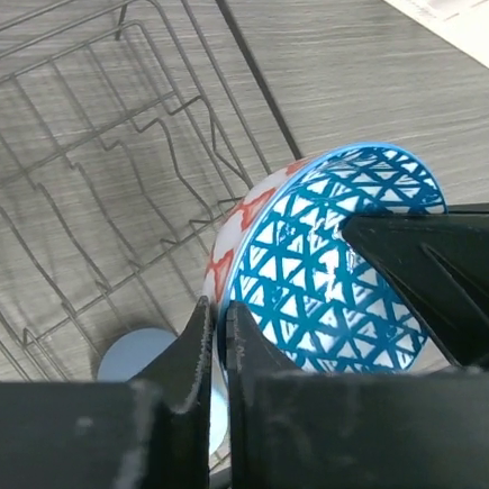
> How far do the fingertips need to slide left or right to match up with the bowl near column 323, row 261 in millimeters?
Right by 46mm
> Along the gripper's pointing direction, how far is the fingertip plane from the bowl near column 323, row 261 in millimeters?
~50mm
